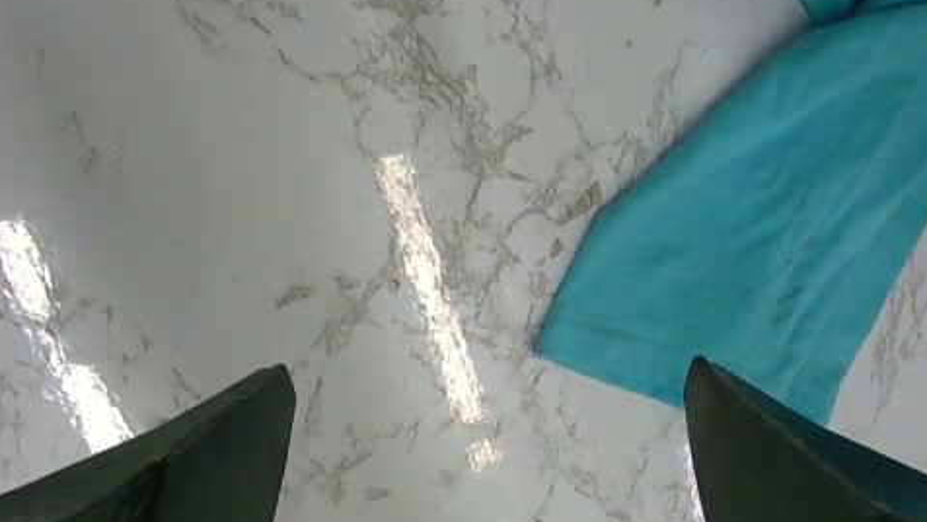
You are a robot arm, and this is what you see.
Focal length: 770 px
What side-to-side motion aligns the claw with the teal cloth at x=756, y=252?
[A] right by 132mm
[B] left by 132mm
A
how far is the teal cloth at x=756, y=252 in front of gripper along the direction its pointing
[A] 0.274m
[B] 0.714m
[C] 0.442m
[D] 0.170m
D
